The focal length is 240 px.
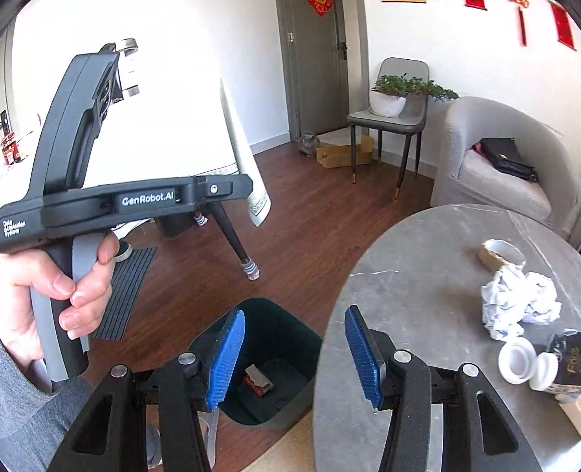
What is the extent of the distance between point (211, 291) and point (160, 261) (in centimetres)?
38.5

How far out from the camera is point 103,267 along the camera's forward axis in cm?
12.0

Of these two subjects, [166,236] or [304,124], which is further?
[304,124]

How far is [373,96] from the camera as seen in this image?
115.7 centimetres

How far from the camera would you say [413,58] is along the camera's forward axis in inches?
42.90

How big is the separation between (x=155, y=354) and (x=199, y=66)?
1.867 metres

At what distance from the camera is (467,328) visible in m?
0.147

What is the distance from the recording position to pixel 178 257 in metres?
1.067

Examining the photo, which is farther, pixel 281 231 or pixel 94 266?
pixel 281 231

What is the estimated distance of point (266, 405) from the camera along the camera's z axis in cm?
52.6

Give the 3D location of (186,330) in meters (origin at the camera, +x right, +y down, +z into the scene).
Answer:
(-0.372, 0.330, 0.750)

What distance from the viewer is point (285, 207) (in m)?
1.300

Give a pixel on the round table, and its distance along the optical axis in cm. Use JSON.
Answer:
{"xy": [431, 258], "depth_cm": 21.3}

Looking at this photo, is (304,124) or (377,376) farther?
(304,124)

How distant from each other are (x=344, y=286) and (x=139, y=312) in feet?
3.117

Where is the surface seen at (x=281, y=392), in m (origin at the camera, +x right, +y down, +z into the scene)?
(-0.025, 0.422, 0.556)

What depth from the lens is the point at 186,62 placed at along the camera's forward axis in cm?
131.3

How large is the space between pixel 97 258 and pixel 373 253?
235mm
